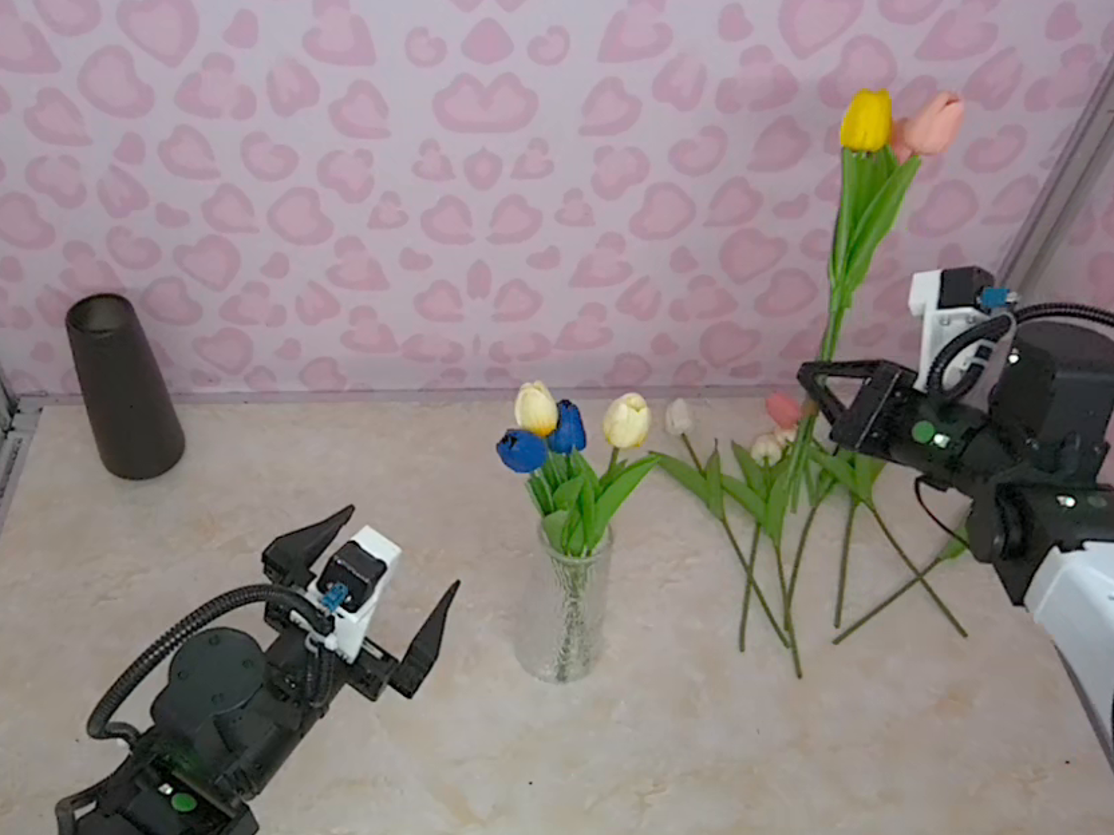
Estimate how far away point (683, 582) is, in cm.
106.0
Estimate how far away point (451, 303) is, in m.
1.163
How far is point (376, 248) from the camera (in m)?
1.104
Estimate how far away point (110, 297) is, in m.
1.040
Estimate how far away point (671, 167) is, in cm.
103.6
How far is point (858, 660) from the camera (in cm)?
100.2
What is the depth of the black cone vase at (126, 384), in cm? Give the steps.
Physical span ≈ 22.2 cm
Endpoints: (99, 289), (152, 478)
Span in the image = √((152 - 99)² + (478 - 289)²) = 196 px
Focal length ≈ 1000 px
Distance from the camera = focal length · physical span / span in the image = 1000 · 22.2 / 196 = 113.3 cm
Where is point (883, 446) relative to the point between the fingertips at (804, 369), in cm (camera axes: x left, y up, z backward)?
-2.8, -6.4, 7.9
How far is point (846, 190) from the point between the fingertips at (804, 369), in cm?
14.0
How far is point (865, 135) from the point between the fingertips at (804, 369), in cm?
18.0
